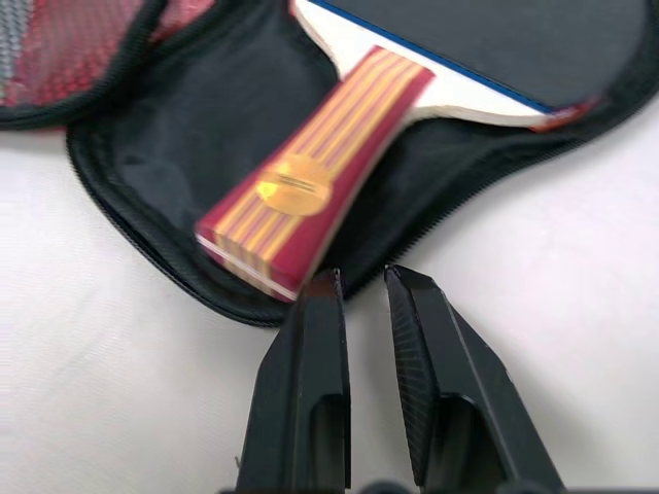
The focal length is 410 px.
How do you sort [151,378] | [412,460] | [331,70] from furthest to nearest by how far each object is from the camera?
[331,70] > [151,378] > [412,460]

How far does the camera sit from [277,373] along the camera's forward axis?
0.066 m

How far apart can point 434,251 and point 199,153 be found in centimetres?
7.9

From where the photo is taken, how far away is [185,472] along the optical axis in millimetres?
93

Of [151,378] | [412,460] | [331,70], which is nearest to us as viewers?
[412,460]

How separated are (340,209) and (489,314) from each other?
0.051 metres

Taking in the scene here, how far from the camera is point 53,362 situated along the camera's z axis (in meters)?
0.103

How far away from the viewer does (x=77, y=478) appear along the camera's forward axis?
0.300ft

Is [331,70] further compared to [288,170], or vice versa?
[331,70]

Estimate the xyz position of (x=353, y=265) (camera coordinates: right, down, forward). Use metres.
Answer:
(0.008, 0.005, 0.112)

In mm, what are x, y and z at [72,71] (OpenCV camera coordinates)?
(-86, -60, 135)

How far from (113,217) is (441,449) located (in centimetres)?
10.5

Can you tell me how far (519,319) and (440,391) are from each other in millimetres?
63

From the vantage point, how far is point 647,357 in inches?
4.40

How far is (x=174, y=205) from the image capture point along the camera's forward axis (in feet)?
0.397

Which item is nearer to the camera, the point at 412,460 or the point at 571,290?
the point at 412,460

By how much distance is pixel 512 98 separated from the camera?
0.138 m

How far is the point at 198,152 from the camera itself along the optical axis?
129mm

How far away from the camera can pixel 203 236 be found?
99mm

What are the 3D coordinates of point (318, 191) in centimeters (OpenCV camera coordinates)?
(-0.2, -1.4, 10.4)

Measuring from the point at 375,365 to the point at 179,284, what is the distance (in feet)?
0.187

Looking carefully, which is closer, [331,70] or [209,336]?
[209,336]

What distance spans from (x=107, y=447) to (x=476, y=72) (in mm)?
160
